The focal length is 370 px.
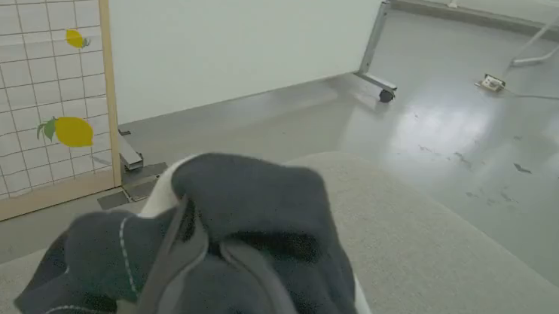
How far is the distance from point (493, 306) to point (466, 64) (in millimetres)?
2072

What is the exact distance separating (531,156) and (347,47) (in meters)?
0.779

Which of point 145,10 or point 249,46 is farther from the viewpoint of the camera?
point 249,46

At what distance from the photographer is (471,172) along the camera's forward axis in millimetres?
1365

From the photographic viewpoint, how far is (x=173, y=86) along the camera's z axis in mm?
1068

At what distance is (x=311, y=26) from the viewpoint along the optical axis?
132.5cm

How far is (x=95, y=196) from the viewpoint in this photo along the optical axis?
34.52 inches

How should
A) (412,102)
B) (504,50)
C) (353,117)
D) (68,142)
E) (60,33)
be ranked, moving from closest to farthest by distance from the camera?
1. (60,33)
2. (68,142)
3. (353,117)
4. (412,102)
5. (504,50)

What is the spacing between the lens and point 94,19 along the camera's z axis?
0.658 meters

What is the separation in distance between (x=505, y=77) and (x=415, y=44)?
0.503m

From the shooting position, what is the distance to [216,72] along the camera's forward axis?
1150 millimetres

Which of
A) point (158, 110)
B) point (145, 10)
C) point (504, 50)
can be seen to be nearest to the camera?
point (145, 10)

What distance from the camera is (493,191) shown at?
1307mm

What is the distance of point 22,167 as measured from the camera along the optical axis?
0.709m

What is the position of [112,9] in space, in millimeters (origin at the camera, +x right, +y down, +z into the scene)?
(-392, -353, 823)

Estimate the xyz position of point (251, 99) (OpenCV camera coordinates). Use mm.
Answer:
(-117, -228, 1458)

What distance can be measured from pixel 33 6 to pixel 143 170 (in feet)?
1.712

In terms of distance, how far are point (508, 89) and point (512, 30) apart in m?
1.262

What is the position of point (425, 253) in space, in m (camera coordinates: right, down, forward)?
(0.170, 0.116, 0.483)

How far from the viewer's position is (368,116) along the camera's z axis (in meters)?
1.536

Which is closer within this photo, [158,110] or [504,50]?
[158,110]

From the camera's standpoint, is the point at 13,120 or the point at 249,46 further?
the point at 249,46

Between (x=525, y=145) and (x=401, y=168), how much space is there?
61.6cm
